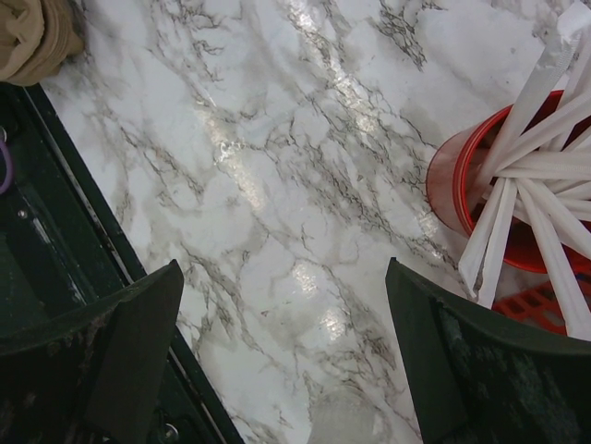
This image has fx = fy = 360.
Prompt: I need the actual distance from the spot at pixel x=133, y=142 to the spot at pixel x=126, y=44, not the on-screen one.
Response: Somewhere around 4.3 in.

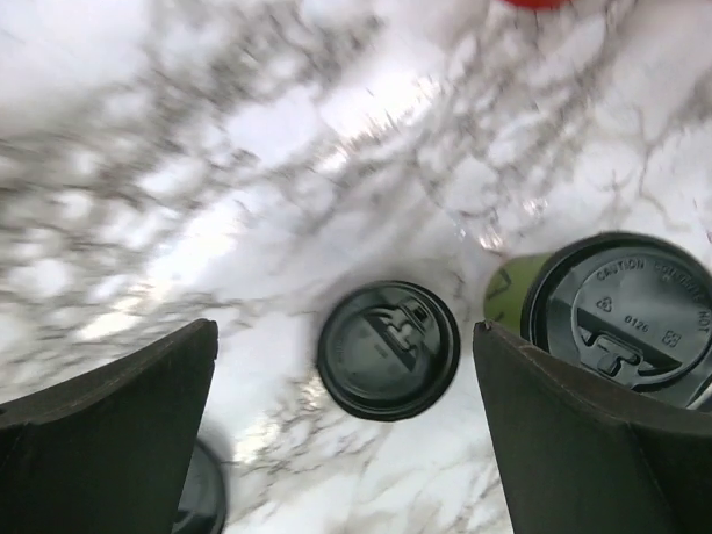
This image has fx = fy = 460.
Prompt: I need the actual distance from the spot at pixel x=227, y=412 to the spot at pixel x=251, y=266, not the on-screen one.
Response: Somewhere around 3.7 in.

